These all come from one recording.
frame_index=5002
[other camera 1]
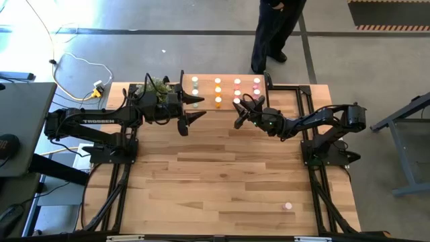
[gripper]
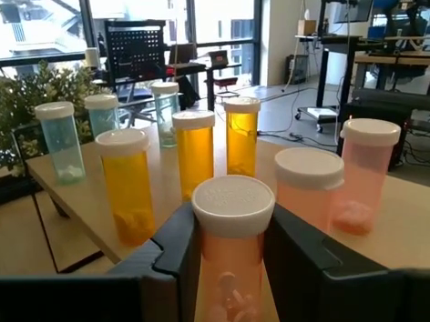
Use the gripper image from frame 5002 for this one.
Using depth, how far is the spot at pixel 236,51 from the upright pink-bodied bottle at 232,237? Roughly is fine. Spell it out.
Sixteen feet
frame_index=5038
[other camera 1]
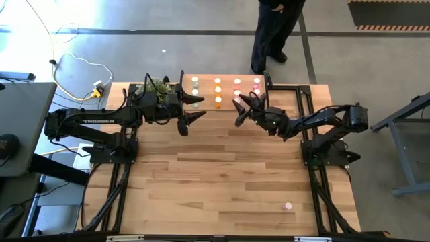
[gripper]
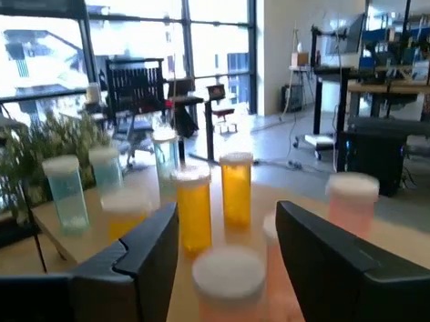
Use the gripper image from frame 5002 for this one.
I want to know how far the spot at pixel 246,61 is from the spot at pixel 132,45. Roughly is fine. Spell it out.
Ten feet
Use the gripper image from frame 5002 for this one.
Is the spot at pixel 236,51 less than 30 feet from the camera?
Yes
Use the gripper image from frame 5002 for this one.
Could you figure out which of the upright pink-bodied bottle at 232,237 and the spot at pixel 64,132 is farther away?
The spot at pixel 64,132
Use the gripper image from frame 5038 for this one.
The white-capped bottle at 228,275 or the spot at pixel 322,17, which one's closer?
The white-capped bottle at 228,275
